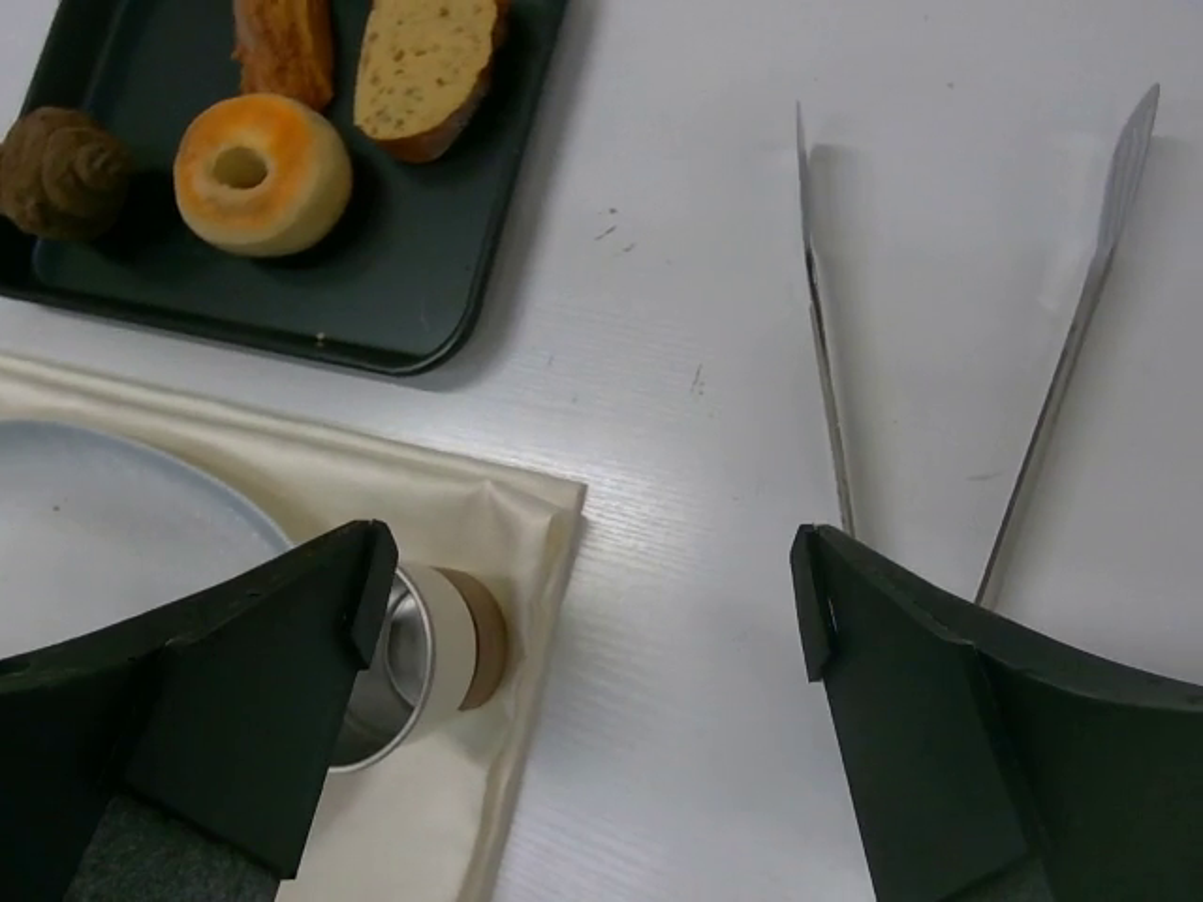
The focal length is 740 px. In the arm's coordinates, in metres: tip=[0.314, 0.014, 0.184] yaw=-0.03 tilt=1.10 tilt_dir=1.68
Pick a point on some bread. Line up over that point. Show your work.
Bread: pixel (427, 47)
Where the gripper would land: (713, 574)
Gap right in the image ≈ -0.134 m
Gap up in the image ≈ 0.259 m
Image right, in the arm's axes = (cos(yaw), sin(yaw)) = (cos(-0.03), sin(-0.03)) = (1.000, -0.030)
Image up, in the arm's axes = (-sin(yaw), cos(yaw)) = (0.030, 1.000)
Move = gap right × image right + gap up × image up = -0.134 × (1.000, -0.030) + 0.259 × (0.030, 1.000) = (-0.126, 0.263) m
Goal = tip + move = (0.314, 0.014) + (-0.126, 0.263) = (0.188, 0.277) m
Length of the move = √((-0.126)² + 0.263²) = 0.292 m
Lined up before the move (within 0.02 m)? 0.292 ≥ 0.02, so no
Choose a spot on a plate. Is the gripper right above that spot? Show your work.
Plate: pixel (115, 530)
Where the gripper would land: (713, 574)
Gap right in the image ≈ -0.315 m
Gap up in the image ≈ 0.023 m
Image right, in the arm's axes = (cos(yaw), sin(yaw)) = (cos(-0.03), sin(-0.03)) = (1.000, -0.030)
Image up, in the arm's axes = (-sin(yaw), cos(yaw)) = (0.030, 1.000)
Move = gap right × image right + gap up × image up = -0.315 × (1.000, -0.030) + 0.023 × (0.030, 1.000) = (-0.314, 0.032) m
Goal = tip + move = (0.314, 0.014) + (-0.314, 0.032) = (0.000, 0.046) m
Length of the move = √((-0.314)² + 0.032²) = 0.316 m
Lined up (within 0.02 m)? 0.316 ≥ 0.02, so no
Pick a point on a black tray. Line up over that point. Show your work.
Black tray: pixel (382, 299)
Where the gripper would land: (713, 574)
Gap right in the image ≈ -0.166 m
Gap up in the image ≈ 0.138 m
Image right, in the arm's axes = (cos(yaw), sin(yaw)) = (cos(-0.03), sin(-0.03)) = (1.000, -0.030)
Image up, in the arm's axes = (-sin(yaw), cos(yaw)) = (0.030, 1.000)
Move = gap right × image right + gap up × image up = -0.166 × (1.000, -0.030) + 0.138 × (0.030, 1.000) = (-0.162, 0.143) m
Goal = tip + move = (0.314, 0.014) + (-0.162, 0.143) = (0.152, 0.157) m
Length of the move = √((-0.162)² + 0.143²) = 0.216 m
Lined up before the move (within 0.02 m)? 0.216 ≥ 0.02, so no
